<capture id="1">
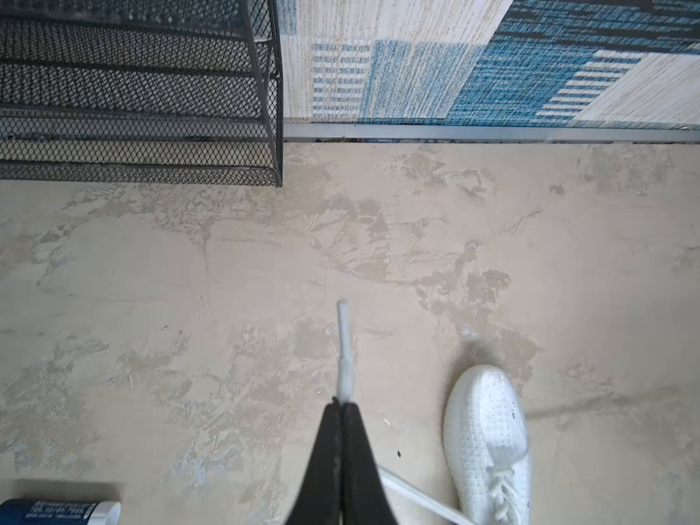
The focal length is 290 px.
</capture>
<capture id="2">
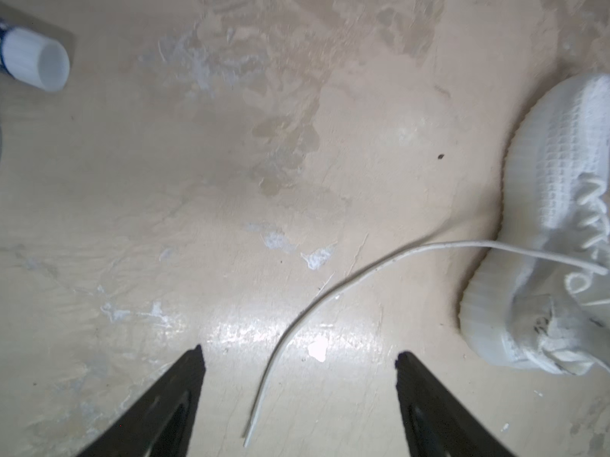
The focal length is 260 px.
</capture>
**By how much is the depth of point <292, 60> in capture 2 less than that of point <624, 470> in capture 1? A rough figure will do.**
0.18 metres

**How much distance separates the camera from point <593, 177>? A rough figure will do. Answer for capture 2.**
0.20 metres

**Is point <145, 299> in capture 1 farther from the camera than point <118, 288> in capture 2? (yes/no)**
Yes

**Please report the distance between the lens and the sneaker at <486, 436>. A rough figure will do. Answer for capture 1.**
0.32 metres

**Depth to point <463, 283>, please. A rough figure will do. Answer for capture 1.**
0.38 metres

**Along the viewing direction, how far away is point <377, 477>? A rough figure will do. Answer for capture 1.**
0.07 metres

